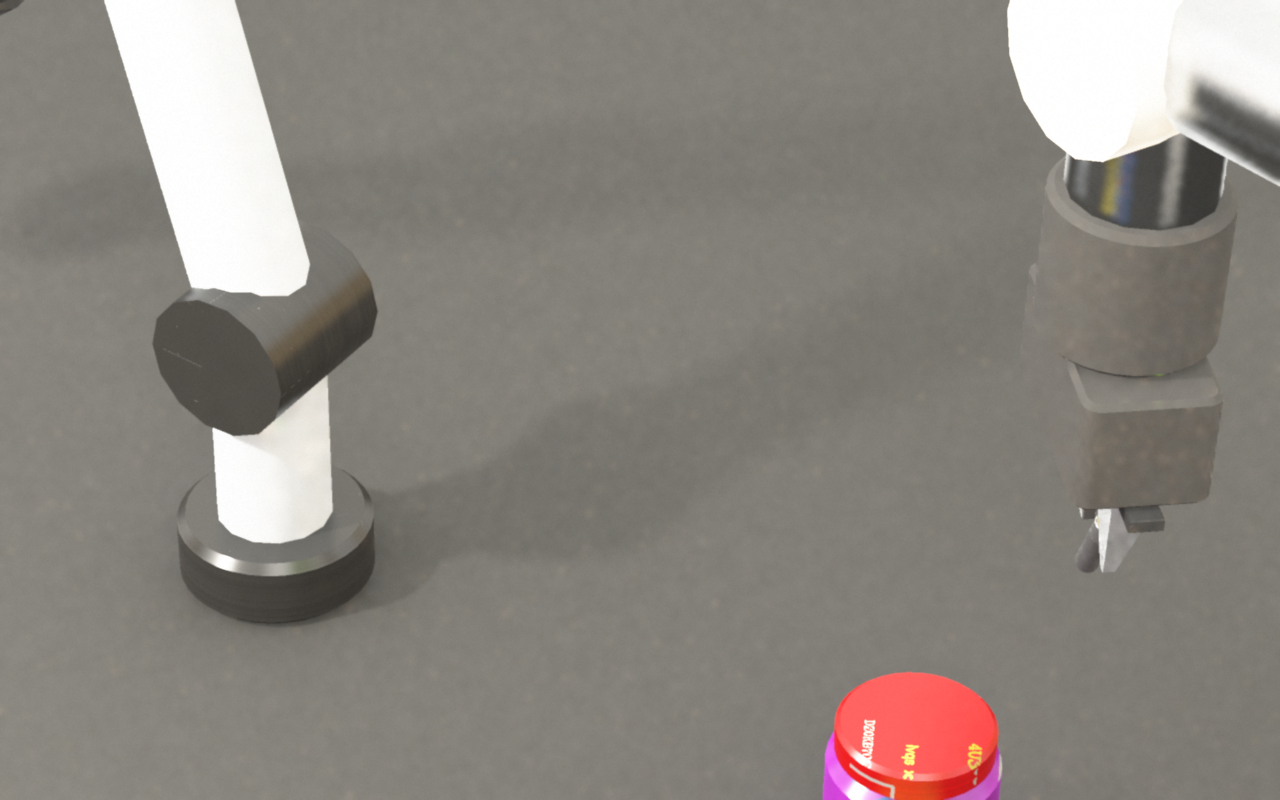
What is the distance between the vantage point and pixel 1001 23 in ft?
6.920

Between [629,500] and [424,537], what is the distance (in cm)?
10.1

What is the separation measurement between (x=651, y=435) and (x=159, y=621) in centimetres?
26.9

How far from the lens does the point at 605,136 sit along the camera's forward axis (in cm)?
200.1

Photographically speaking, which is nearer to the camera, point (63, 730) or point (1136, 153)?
point (1136, 153)

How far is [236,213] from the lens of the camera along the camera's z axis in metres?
1.555

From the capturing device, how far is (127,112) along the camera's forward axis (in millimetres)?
2012

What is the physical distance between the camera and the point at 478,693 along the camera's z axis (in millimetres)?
1620

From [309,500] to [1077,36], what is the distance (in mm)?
472

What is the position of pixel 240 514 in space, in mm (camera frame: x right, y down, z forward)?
(-181, 52, 1643)

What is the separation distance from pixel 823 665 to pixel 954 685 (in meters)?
0.174

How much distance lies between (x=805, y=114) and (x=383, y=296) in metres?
0.291

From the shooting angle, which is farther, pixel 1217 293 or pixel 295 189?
pixel 295 189

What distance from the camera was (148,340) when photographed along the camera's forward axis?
1835 mm

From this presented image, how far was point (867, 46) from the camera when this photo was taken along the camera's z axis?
2.085 meters

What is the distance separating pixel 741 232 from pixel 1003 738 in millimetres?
416

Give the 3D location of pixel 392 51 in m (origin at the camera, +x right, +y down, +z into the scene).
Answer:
(-0.141, -0.199, 2.071)

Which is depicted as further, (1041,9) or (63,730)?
(63,730)

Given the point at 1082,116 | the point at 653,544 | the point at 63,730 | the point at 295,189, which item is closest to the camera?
the point at 1082,116

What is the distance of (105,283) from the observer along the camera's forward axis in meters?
1.876

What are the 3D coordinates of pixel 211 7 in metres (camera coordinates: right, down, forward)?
(-0.179, -0.164, 1.520)

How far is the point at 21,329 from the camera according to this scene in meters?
1.841

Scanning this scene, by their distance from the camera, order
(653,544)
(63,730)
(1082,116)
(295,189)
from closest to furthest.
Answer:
(1082,116) < (63,730) < (653,544) < (295,189)
